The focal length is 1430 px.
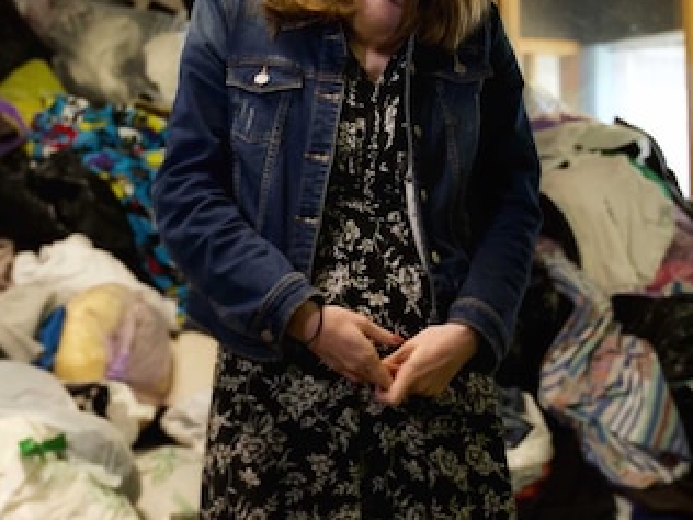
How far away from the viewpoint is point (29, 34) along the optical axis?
402cm

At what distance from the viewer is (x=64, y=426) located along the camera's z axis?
9.07 feet

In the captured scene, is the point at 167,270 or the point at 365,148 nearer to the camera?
the point at 365,148

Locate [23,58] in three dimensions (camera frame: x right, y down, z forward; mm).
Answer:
(-895, -561, 3934)

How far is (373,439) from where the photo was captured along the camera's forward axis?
5.98 ft

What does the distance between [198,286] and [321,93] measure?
285mm

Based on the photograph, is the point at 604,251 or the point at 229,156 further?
the point at 604,251

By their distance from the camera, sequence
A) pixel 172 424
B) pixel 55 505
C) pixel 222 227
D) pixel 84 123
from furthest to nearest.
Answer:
pixel 84 123, pixel 172 424, pixel 55 505, pixel 222 227

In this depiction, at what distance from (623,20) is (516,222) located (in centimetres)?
340

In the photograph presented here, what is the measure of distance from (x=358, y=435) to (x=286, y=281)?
242 mm

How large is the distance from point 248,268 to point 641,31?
3658mm

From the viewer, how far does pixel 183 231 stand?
1762mm

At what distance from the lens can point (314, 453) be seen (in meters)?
1.80

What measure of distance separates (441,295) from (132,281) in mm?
1740

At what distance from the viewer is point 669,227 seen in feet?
12.3

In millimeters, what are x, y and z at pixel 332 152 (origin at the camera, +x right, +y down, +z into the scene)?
(-20, -133, 1806)

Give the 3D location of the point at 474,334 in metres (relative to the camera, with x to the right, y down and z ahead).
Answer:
(0.16, 0.09, 1.79)

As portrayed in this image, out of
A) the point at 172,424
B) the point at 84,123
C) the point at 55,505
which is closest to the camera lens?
the point at 55,505

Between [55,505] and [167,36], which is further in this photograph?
[167,36]

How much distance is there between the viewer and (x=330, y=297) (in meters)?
1.81

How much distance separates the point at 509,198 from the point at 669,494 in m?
1.57

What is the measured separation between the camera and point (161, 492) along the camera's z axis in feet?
9.52

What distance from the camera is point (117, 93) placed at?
13.3 ft
